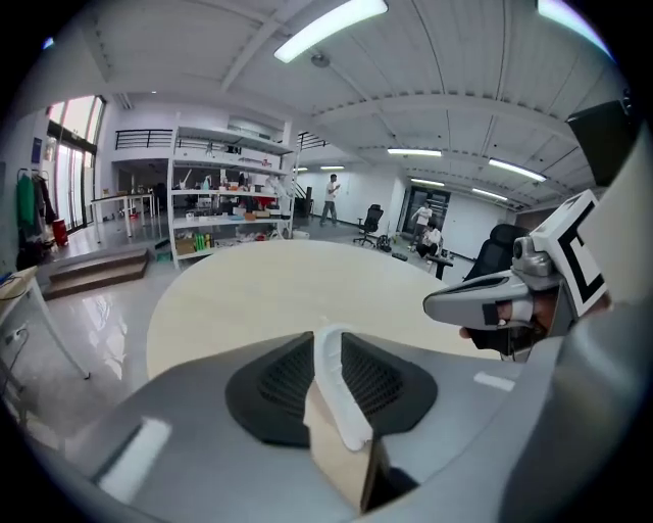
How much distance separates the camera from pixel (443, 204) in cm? 519.0 centimeters
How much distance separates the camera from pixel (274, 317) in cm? 30.7 centimeters
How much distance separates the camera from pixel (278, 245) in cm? 75.9 centimeters
